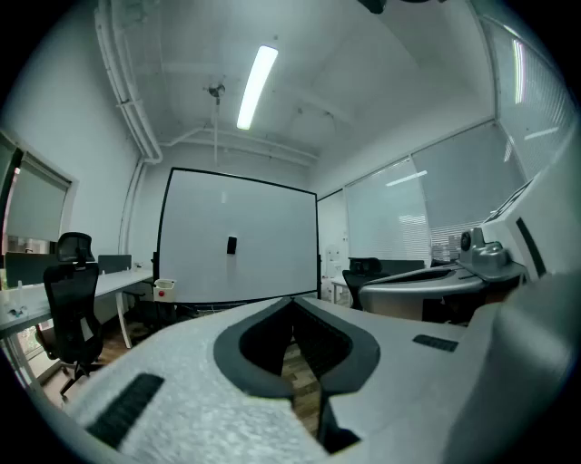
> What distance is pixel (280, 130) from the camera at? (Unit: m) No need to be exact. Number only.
2.41
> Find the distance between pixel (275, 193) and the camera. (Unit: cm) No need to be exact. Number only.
101
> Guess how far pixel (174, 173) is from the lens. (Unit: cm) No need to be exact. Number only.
68
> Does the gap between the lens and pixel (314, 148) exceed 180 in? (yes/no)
No
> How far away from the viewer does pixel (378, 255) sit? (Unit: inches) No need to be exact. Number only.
71
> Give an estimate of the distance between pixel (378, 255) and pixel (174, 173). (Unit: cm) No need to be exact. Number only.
242
